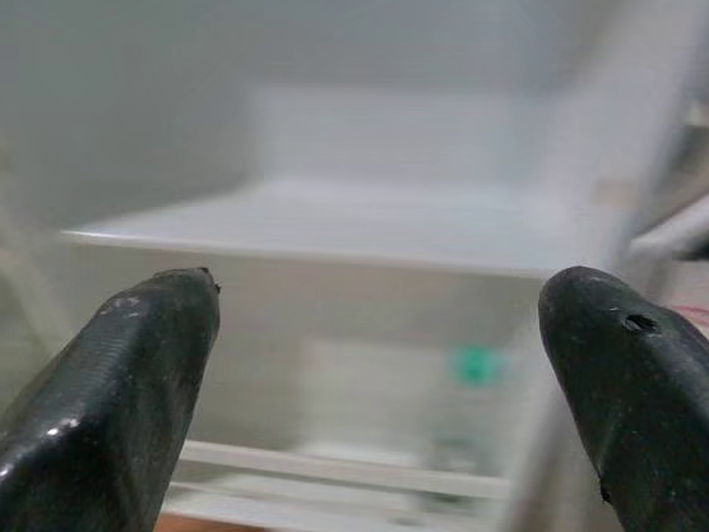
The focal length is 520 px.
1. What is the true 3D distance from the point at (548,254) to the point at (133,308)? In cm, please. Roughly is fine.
29 cm
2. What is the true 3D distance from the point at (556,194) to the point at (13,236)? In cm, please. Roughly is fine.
40 cm
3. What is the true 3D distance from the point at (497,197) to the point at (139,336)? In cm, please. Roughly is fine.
32 cm
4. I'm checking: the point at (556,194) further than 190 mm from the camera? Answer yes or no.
Yes
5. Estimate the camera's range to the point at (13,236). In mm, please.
392 mm
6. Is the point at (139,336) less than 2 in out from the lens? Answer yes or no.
No
